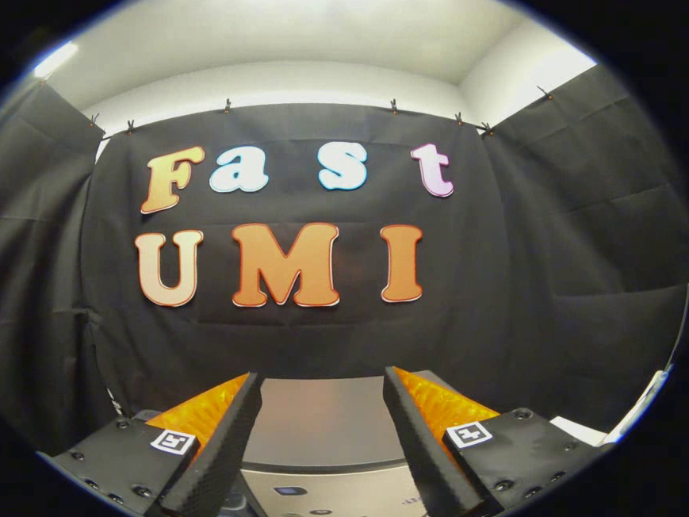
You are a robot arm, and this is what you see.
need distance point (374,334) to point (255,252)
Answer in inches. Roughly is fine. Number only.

22

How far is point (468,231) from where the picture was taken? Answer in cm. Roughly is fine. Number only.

104

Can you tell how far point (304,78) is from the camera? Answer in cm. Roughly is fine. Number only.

128

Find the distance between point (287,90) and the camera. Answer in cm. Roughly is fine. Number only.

123

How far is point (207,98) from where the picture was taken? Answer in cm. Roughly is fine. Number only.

116

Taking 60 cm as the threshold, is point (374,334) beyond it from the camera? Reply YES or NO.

YES

